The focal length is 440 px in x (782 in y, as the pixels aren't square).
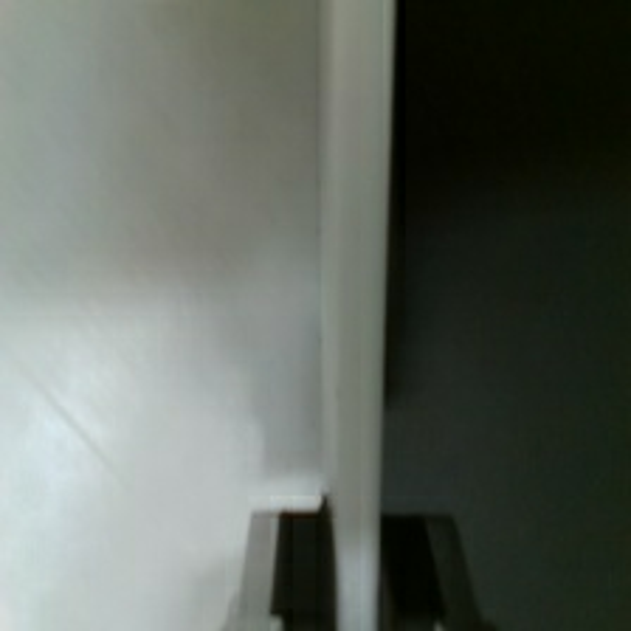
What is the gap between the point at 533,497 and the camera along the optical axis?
0.129 metres

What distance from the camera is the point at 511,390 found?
0.120 meters

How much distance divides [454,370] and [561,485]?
4.0 centimetres

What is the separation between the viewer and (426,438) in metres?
0.122

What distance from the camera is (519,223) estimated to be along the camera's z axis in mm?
110

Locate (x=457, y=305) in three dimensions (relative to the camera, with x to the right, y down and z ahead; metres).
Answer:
(0.035, -0.001, 0.114)

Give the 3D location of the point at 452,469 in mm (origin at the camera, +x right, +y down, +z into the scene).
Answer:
(37, 25, 124)

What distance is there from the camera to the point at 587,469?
0.128 m

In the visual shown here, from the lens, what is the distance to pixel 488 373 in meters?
0.119

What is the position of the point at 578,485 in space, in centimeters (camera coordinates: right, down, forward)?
(7.5, 2.8, 12.9)

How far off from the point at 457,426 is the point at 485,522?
21 millimetres

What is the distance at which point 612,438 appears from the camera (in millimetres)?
126

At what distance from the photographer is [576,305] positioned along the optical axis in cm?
11.6

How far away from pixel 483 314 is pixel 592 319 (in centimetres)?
3.0

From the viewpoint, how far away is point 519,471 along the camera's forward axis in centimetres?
12.6
